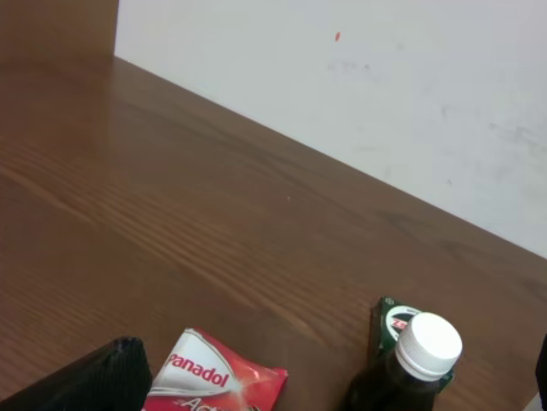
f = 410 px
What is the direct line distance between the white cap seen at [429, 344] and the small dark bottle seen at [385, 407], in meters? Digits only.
0.045
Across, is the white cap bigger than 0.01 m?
yes
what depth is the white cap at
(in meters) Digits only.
0.204
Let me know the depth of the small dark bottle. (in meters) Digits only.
0.217
